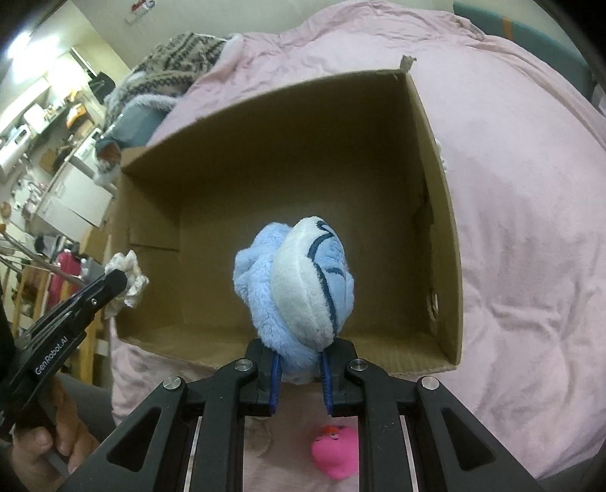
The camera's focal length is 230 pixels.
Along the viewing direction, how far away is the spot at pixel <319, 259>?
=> Roughly 9.2 cm
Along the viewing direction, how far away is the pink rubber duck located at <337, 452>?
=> Roughly 12.4 cm
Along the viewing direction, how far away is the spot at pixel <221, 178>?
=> Roughly 25.2 cm
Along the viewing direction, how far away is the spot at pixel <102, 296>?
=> Roughly 12.6 cm
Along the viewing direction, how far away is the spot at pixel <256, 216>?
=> Roughly 24.0 cm
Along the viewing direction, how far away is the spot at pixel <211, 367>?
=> Roughly 13.5 cm
